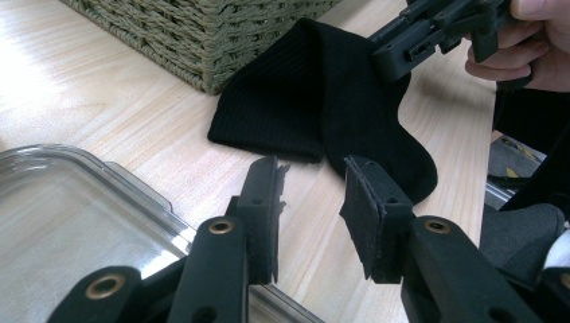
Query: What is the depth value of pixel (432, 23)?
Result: 181 millimeters or so.
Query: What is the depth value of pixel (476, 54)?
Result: 202 millimeters or so.
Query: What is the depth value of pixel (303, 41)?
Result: 176 millimeters or so.
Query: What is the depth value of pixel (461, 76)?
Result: 320 millimeters or so.
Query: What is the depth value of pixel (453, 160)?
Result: 228 millimeters or so.
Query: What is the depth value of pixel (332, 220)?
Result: 167 millimeters or so.
